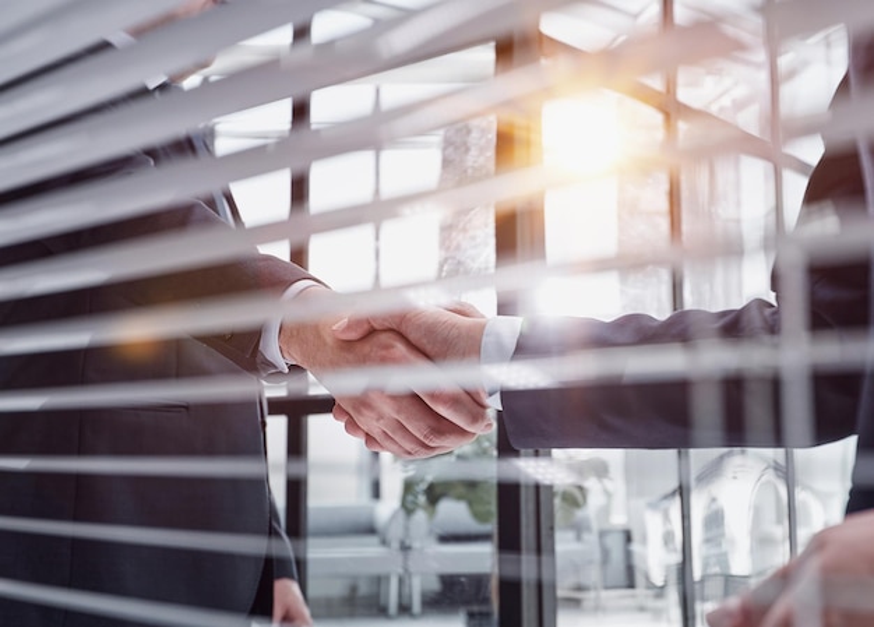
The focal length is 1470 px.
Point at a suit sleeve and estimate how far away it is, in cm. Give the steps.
Position in the image: (728, 393)
Endpoints: (515, 446), (867, 278)
Apparent span = √((867 − 515)² + (446 − 278)²) = 390 px
Physical span ≈ 30.0 cm
Depth = focal length × physical span / apparent span = 1470 × 30.0 / 390 = 113.1 cm
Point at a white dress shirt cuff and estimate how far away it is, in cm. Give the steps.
Position in the image: (499, 351)
Endpoints: (489, 404), (504, 316)
Apparent span = √((504 − 489)² + (404 − 316)²) = 89 px
Physical span ≈ 7.6 cm
Depth = focal length × physical span / apparent span = 1470 × 7.6 / 89 = 125.5 cm
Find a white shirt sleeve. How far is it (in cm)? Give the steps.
Position in the image: (272, 334)
Endpoints: (263, 373), (298, 281)
Apparent span = √((298 − 263)² + (373 − 281)²) = 98 px
Physical span ≈ 9.8 cm
Depth = focal length × physical span / apparent span = 1470 × 9.8 / 98 = 147.0 cm
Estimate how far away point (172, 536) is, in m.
1.666
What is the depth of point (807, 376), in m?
1.070
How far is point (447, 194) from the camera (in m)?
1.127
